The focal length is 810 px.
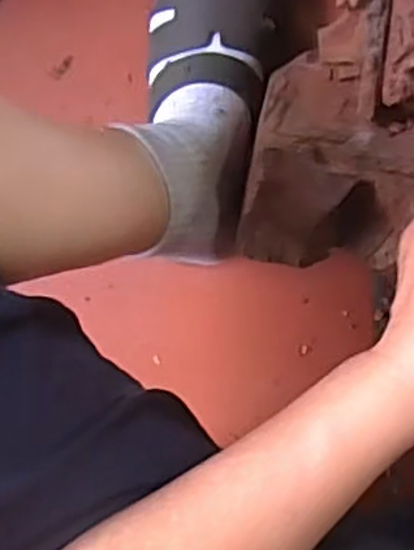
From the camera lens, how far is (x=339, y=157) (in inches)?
17.42

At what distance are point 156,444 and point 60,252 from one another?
0.101 metres

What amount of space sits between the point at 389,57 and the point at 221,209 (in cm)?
14.1

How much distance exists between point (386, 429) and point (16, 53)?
41.7cm

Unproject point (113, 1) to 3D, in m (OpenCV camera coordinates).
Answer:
(-0.068, -0.198, 0.592)

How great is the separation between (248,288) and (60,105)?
0.643 ft

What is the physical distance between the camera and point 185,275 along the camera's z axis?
60.2 cm

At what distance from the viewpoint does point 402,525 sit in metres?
0.419

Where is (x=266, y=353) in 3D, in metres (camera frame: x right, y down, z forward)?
(0.044, 0.059, 0.606)

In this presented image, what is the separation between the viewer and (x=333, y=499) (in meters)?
0.315

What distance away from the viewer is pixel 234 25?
1.725ft

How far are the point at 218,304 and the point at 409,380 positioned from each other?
294 millimetres

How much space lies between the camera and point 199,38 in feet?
1.736

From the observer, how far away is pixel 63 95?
0.606 metres

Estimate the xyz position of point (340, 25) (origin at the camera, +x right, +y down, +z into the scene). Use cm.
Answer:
(7.0, -13.2, 43.2)

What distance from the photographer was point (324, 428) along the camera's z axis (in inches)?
12.34

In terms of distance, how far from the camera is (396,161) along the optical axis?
43.7 cm
